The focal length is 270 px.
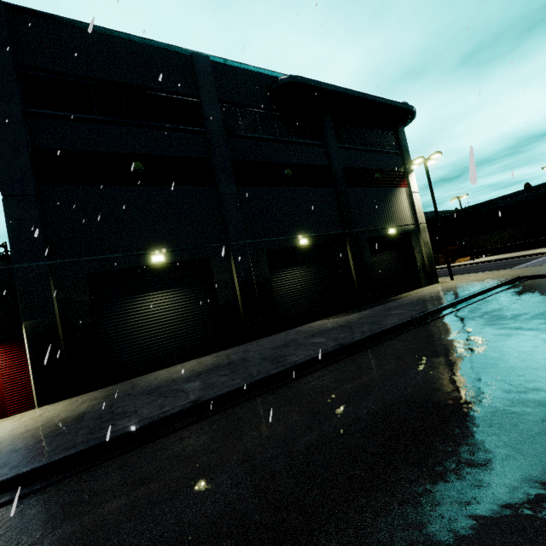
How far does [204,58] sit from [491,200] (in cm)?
6577

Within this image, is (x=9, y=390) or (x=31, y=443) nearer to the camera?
(x=31, y=443)

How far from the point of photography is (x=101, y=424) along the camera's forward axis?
668 cm

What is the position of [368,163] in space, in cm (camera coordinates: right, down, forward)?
(689, -794, 1977)

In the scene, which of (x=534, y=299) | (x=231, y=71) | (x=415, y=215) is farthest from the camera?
(x=415, y=215)

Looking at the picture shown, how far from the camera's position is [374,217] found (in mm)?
19281

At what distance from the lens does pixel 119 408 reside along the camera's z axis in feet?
24.9

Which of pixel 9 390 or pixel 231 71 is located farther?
pixel 231 71

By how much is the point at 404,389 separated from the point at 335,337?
481 centimetres

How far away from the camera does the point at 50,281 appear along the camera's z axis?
9859 mm

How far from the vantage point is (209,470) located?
4484 millimetres

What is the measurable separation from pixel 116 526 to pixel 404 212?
74.8ft

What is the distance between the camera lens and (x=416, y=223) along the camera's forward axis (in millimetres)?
21609

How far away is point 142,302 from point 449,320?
41.4ft

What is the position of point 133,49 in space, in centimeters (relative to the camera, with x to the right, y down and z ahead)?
(-645, -1032, 1263)

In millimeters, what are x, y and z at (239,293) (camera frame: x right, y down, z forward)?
(-1648, 981, 13352)

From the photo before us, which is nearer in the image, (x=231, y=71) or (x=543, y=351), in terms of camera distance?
(x=543, y=351)

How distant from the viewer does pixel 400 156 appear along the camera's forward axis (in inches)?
860

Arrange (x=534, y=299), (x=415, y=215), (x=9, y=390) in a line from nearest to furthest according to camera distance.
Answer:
(x=9, y=390) → (x=534, y=299) → (x=415, y=215)

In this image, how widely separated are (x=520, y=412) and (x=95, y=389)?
12.3 meters

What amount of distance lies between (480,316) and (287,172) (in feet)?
38.2

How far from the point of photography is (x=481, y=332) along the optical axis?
860cm

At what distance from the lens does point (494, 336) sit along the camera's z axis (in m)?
8.00
